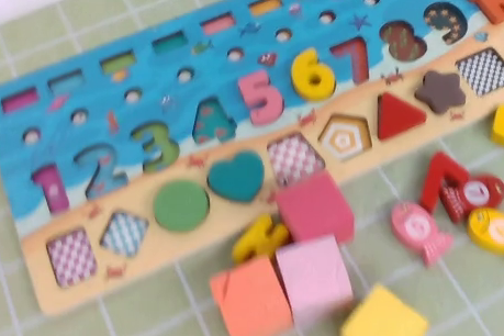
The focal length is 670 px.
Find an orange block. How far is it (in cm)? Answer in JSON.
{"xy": [248, 293], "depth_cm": 36.5}
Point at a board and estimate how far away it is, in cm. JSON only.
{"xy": [141, 148], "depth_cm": 44.4}
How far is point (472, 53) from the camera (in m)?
0.483
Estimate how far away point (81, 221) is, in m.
0.419
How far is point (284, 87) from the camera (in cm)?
46.8
